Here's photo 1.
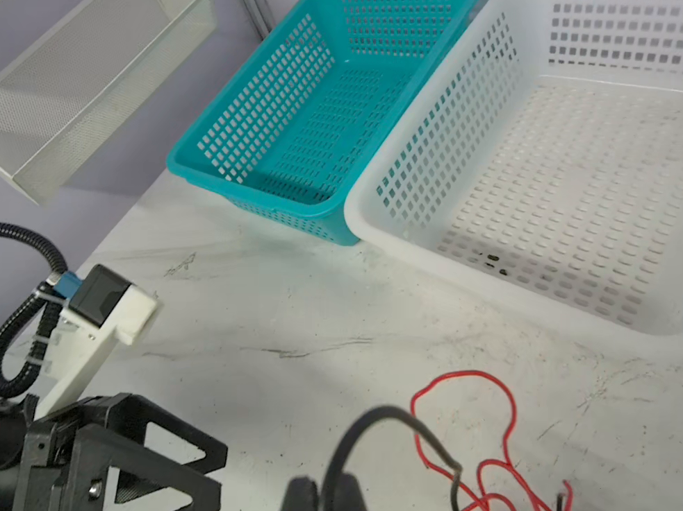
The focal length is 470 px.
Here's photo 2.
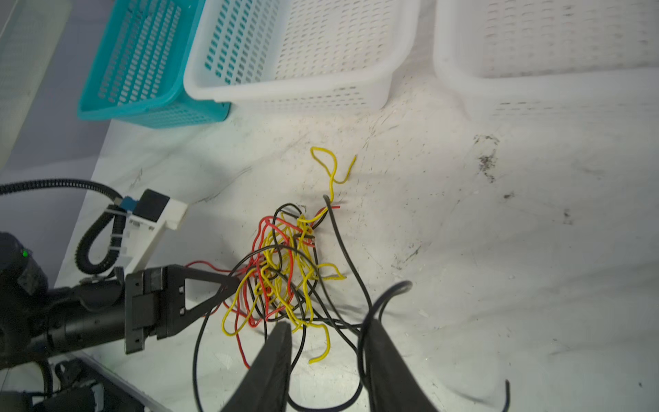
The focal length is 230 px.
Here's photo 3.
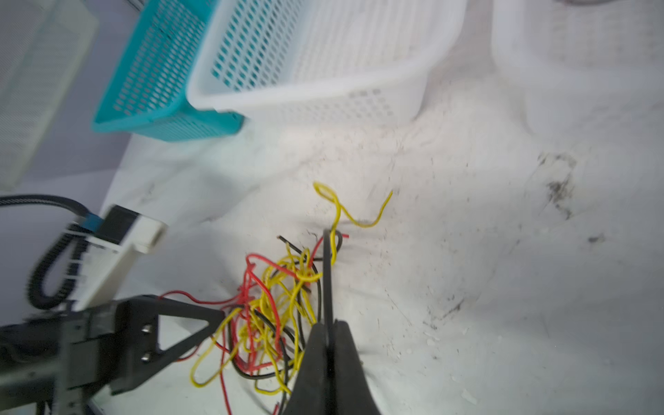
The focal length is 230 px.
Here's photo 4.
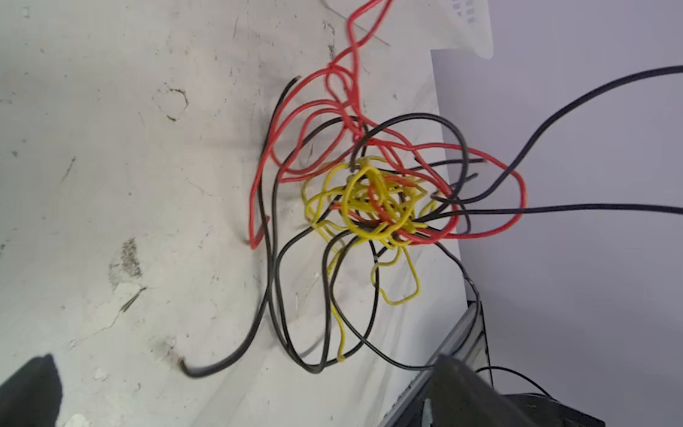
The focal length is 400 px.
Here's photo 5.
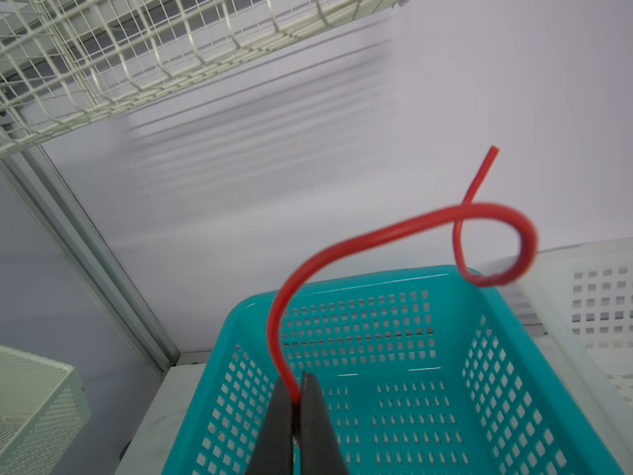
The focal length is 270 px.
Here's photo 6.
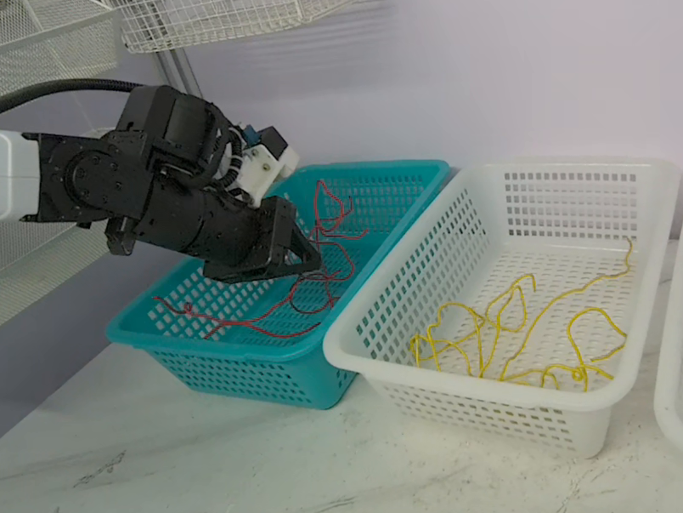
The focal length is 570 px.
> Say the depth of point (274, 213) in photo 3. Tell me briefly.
About 286mm.
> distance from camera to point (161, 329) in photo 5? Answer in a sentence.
That's 421mm.
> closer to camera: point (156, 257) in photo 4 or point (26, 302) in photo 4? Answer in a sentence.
Point (26, 302) in photo 4 is the nearer one.
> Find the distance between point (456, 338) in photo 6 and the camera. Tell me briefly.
605mm.
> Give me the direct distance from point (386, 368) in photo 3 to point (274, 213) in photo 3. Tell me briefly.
Just about 187mm.
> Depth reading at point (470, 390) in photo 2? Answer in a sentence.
Its depth is about 197mm.
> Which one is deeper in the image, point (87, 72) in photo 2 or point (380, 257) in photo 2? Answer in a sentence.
Point (87, 72) in photo 2 is the more distant one.
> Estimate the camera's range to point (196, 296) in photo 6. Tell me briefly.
731mm.
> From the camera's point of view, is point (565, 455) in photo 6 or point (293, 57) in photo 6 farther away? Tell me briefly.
Point (293, 57) in photo 6, by depth.
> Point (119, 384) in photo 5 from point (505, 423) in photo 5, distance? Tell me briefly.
About 442mm.
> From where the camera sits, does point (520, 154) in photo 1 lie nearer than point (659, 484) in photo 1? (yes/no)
No
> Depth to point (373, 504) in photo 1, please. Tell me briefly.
368mm.
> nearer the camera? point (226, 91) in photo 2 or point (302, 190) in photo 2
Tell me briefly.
Looks like point (226, 91) in photo 2.
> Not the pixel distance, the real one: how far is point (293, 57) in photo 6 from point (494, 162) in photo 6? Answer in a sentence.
I get 323mm.
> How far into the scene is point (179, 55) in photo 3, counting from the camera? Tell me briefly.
471mm from the camera.
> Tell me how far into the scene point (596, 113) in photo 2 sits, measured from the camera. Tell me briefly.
Close to 190mm.
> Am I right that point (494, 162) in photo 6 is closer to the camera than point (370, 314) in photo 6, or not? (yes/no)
No
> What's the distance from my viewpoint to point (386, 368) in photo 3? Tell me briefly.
Approximately 187mm.
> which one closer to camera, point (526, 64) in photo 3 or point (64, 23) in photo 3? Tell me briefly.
Point (526, 64) in photo 3, I think.
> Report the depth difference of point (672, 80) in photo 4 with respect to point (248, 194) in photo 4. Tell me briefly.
by 365mm
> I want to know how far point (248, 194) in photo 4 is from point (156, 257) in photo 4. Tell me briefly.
Close to 82mm.
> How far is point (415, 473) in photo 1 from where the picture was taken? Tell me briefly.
370mm or so.
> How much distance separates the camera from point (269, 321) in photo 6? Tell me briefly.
761mm, roughly.
